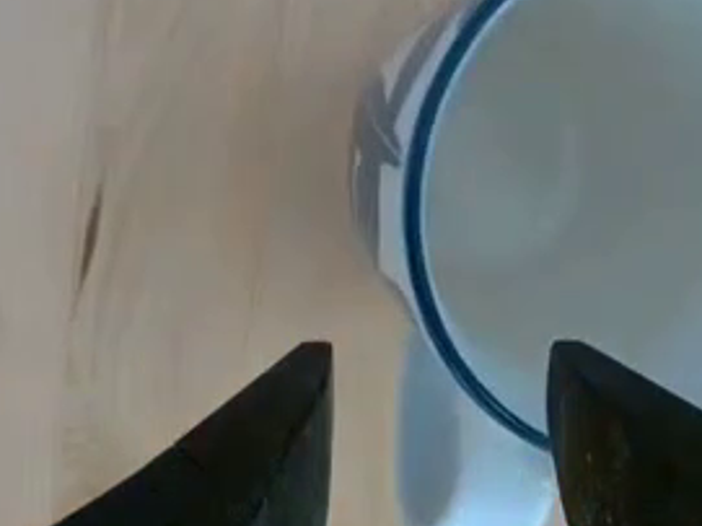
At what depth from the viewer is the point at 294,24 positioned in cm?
22.1

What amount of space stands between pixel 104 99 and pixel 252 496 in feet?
0.558

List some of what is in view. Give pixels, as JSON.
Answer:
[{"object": "blue-floral mug", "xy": [648, 177]}]

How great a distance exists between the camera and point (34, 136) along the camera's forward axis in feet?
0.701

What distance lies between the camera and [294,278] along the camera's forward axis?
23.3 centimetres

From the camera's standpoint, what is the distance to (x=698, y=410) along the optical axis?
0.084m

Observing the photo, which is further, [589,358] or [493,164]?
[493,164]

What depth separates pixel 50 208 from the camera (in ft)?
0.715

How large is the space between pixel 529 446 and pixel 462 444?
0.011 meters

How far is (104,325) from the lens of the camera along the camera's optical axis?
0.741 ft

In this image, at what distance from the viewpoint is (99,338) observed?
22.6cm

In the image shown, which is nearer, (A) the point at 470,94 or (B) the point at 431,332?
(B) the point at 431,332

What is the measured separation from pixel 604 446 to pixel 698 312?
0.296 feet

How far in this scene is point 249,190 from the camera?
22.6 centimetres

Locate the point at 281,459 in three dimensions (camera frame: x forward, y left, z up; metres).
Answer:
(0.073, 0.006, -0.017)

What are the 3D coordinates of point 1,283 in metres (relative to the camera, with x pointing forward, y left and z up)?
(0.219, 0.091, -0.005)

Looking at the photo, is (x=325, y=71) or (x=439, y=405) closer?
(x=439, y=405)

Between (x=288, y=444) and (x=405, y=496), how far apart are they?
0.086m
